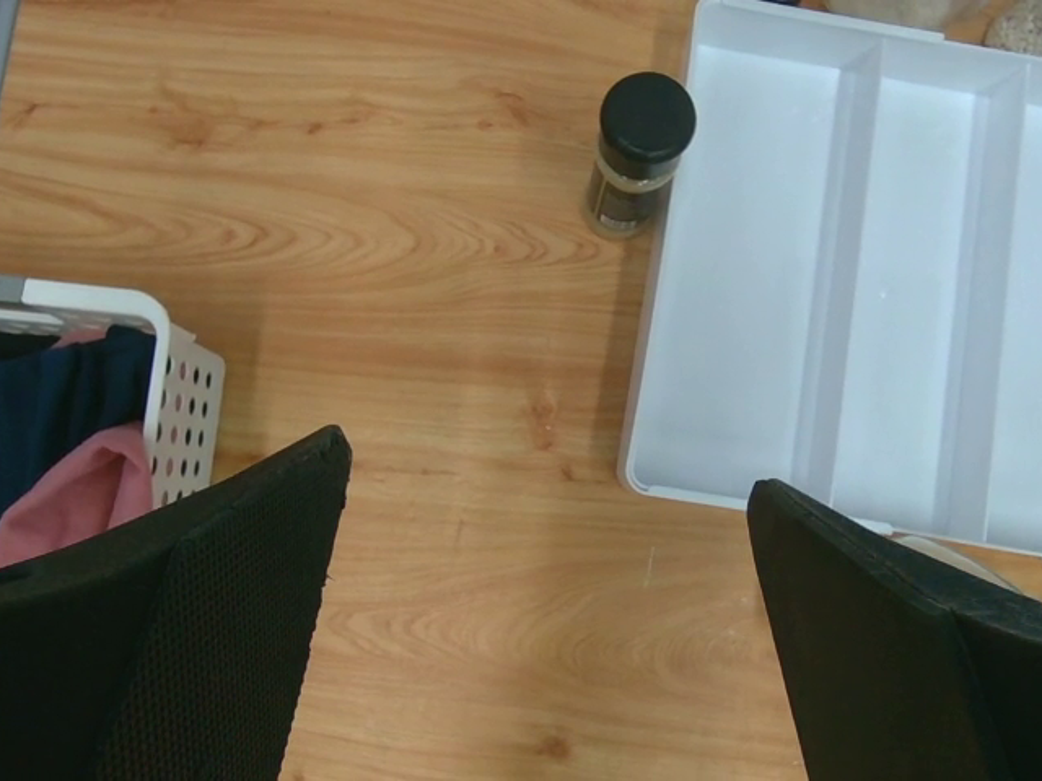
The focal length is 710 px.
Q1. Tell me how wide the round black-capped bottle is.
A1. 0.035 metres

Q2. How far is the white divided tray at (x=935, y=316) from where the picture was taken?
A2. 0.394 metres

